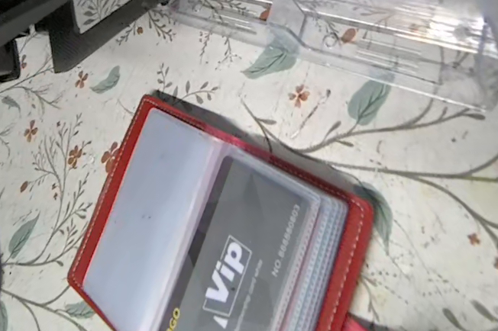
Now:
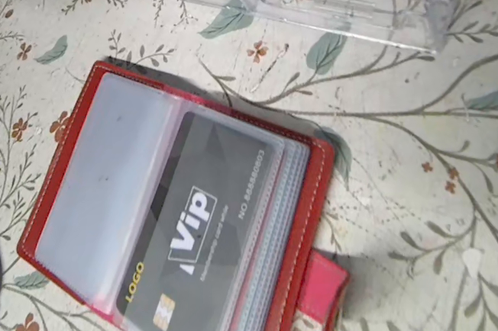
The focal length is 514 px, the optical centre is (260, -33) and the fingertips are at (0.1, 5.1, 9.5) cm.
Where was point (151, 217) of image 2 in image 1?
[188, 262]
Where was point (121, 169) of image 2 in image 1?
[163, 209]
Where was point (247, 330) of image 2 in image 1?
out of view
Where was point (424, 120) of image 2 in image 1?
[471, 186]
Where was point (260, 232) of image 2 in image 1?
[294, 293]
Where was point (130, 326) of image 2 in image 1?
out of view
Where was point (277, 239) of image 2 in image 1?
[311, 302]
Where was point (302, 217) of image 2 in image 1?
[337, 280]
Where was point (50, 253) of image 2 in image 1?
[96, 286]
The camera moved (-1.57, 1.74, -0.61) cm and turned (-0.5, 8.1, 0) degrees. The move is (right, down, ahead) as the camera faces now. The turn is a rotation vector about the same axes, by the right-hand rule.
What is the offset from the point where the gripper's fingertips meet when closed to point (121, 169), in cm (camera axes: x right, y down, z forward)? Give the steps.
Same point in image 1: (163, 209)
Lens distortion: small, but non-square pixels can throw off triangulation
Depth ≈ 26.0 cm
Right of the camera ≈ -7.0 cm
Down from the camera ≈ 9.6 cm
Offset = (right, down, depth) - fingertips = (-7.0, 9.6, 26.0) - (0.1, 5.1, 9.5) = (-7.1, 4.5, 16.5) cm
Between the fingers? no
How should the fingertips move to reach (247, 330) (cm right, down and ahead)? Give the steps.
Same point in image 1: out of view, so can't triangulate
Depth ≈ 20.2 cm
Right of the camera ≈ -0.5 cm
Down from the camera ≈ 13.4 cm
Offset = (right, down, depth) - fingertips = (-0.5, 13.4, 20.2) - (0.1, 5.1, 9.5) = (-0.6, 8.3, 10.7) cm
Between the fingers? no
